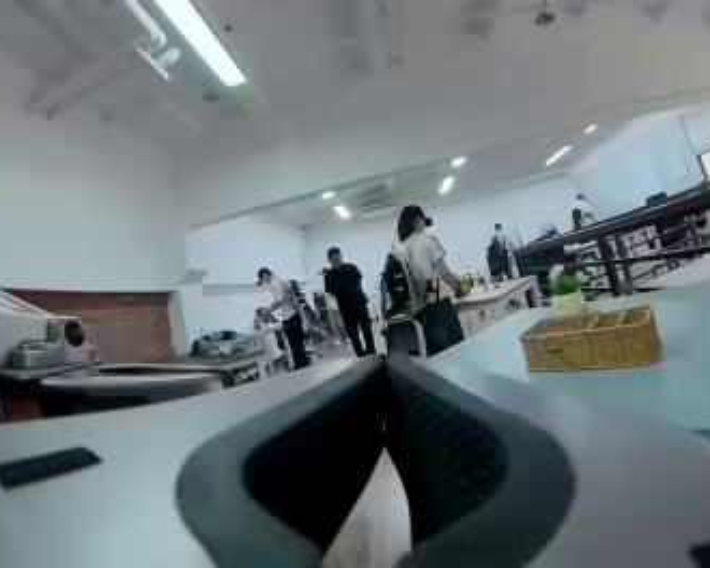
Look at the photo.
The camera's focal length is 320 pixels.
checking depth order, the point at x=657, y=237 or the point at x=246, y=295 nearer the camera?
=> The point at x=657, y=237.
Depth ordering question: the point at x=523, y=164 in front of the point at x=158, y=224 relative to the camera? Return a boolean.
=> False
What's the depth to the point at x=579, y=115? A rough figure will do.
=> 9 feet.
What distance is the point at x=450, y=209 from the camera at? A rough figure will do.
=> 17 feet.
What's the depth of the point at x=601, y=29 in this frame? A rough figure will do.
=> 8 feet.
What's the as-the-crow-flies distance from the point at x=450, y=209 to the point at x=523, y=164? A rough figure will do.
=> 5 feet.
